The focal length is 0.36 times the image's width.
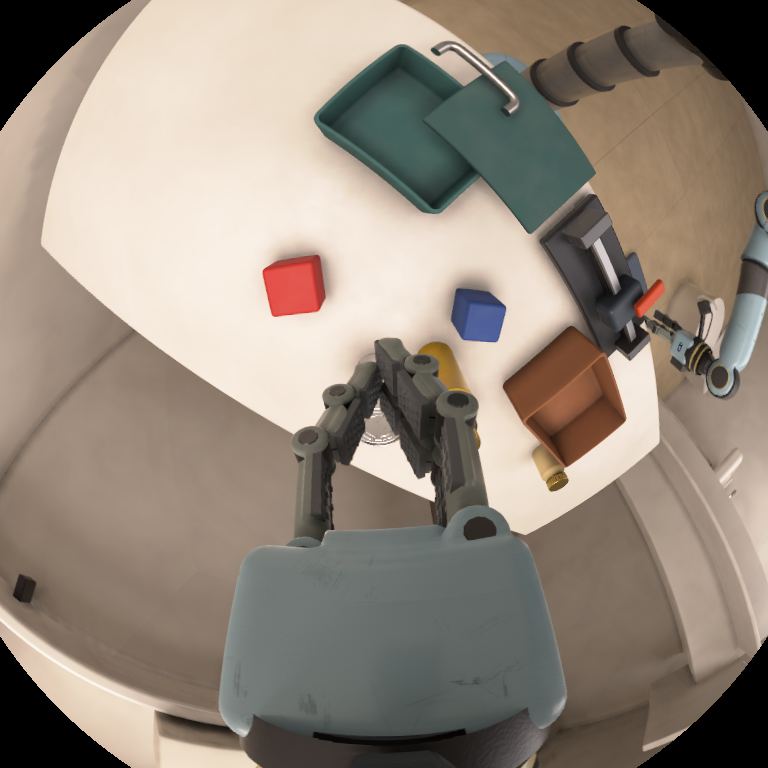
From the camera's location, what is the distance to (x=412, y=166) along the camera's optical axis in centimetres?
24.0

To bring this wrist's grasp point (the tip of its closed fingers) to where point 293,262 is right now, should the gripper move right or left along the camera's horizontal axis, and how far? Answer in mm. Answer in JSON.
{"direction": "left", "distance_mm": 96}

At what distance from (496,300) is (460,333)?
6.1 centimetres

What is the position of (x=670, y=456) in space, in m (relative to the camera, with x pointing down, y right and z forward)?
(0.385, 1.520, 0.865)

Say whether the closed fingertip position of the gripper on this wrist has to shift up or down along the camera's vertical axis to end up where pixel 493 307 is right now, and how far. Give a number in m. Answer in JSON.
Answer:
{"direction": "up", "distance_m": 0.086}

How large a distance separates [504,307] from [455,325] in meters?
0.07

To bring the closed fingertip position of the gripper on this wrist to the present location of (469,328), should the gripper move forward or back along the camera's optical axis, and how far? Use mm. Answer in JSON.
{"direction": "forward", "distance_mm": 158}

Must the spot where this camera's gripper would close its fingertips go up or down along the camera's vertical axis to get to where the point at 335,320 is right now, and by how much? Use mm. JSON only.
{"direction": "up", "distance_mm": 83}

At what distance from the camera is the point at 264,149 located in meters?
0.22

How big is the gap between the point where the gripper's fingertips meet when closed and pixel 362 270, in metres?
0.22

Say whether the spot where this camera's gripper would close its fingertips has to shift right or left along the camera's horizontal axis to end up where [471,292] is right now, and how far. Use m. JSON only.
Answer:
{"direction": "right", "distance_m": 0.110}

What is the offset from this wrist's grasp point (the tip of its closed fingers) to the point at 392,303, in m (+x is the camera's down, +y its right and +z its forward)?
(-0.102, 0.013, 0.200)

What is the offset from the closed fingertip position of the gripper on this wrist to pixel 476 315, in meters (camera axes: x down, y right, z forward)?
(-0.076, 0.107, 0.149)

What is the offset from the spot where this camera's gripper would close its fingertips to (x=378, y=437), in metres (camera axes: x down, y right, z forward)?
(0.064, -0.004, 0.177)

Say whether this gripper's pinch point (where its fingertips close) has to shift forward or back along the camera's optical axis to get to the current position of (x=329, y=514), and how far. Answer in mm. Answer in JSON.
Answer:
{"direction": "back", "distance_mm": 63}

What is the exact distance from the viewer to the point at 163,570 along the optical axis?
1.854ft

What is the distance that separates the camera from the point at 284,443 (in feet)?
4.49

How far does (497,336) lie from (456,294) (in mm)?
74

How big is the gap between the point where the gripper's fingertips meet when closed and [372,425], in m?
0.17

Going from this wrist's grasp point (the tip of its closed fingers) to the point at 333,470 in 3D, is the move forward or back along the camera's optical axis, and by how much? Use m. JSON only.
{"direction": "back", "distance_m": 0.038}
